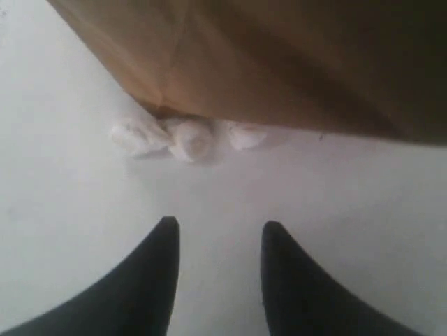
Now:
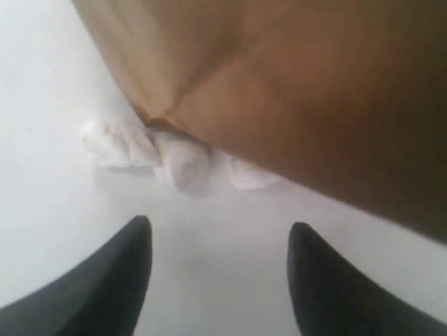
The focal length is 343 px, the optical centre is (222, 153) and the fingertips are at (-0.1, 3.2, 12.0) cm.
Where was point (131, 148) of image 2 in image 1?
[149, 136]
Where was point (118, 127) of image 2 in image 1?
[136, 123]
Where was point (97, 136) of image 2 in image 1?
[122, 134]
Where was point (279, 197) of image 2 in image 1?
[277, 150]
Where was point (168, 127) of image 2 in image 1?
[173, 113]
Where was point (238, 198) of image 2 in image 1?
[241, 159]
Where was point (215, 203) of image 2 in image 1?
[223, 166]
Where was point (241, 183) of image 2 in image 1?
[240, 144]
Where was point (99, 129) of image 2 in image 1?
[122, 128]
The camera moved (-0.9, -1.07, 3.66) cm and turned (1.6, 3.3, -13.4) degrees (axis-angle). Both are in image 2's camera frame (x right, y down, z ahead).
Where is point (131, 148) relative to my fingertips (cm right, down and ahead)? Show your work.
In image 1: (149, 136)
Lens distortion: small
Corrected for the turn = (149, 136) rotated by (-1.6, -3.3, 13.4) degrees = (133, 126)
Parallax in y = 126 - 148 = -22 px
Pixels from centre = 126 - 153 = -27 px
Depth = (focal length · move down - pixels from centre · move ahead) / parallax = (343 · (-1.07) - (-27) · 3.66) / (-22) = (-367.01 - (-98.82)) / (-22) = -268.19 / (-22) = 12.2 cm
Right of the camera = (x - centre x) · depth / focal length = (131 - 222) · 12.2 / 343 = -3.2 cm
Down from the camera = (y - centre y) · depth / focal length = (148 - 153) · 12.2 / 343 = -0.2 cm
From the fingertips = (right, down, depth) - fingertips = (-3.2, -0.2, 12.2) - (-0.1, 3.2, 12.0) = (-3.1, -3.4, 0.2) cm
Between the fingers? no
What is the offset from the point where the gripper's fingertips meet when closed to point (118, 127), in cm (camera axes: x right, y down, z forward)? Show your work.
In image 1: (136, 123)
Lens distortion: small
Corrected for the turn = (136, 123) rotated by (-1.6, -3.3, 13.4) degrees = (123, 110)
Parallax in y = 110 - 127 = -17 px
Pixels from centre = 110 - 153 = -43 px
Depth = (focal length · move down - pixels from centre · move ahead) / parallax = (343 · (-1.07) - (-43) · 3.66) / (-17) = (-367.01 - (-157.38)) / (-17) = -209.63 / (-17) = 12.3 cm
Right of the camera = (x - centre x) · depth / focal length = (118 - 222) · 12.3 / 343 = -3.7 cm
Down from the camera = (y - centre y) · depth / focal length = (127 - 153) · 12.3 / 343 = -0.9 cm
From the fingertips = (right, down, depth) - fingertips = (-3.7, -0.9, 12.3) - (-0.1, 3.2, 12.0) = (-3.6, -4.1, 0.3) cm
Between the fingers? no
